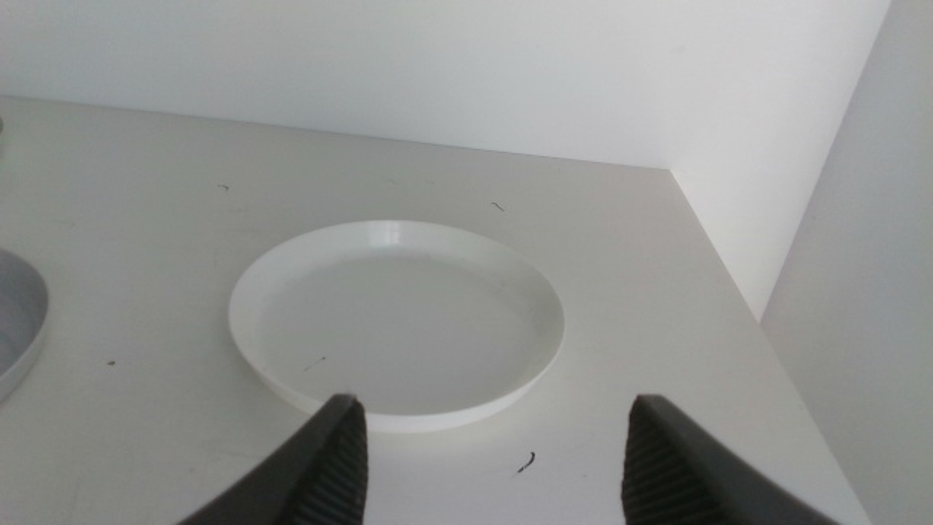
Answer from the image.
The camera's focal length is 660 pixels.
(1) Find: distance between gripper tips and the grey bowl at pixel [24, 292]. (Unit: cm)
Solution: 35.7
